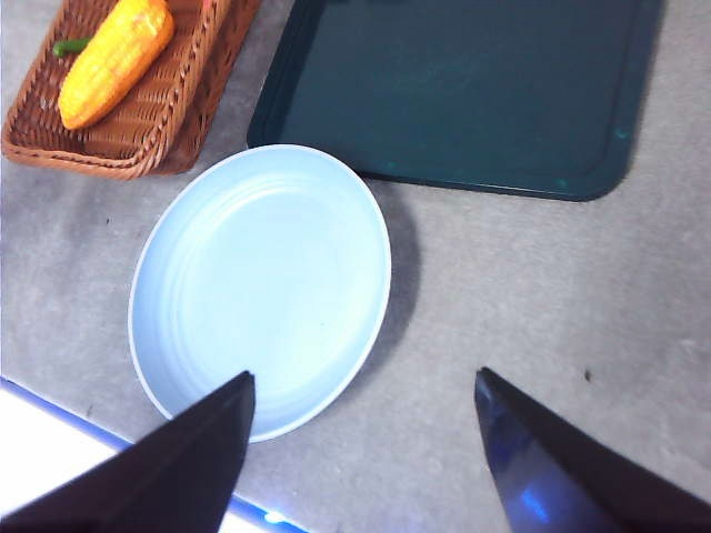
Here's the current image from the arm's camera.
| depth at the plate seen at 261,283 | 35.1 cm |
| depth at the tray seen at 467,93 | 33.0 cm |
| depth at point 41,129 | 43.5 cm |
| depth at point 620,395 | 24.9 cm |
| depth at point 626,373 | 25.1 cm |
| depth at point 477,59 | 33.5 cm |
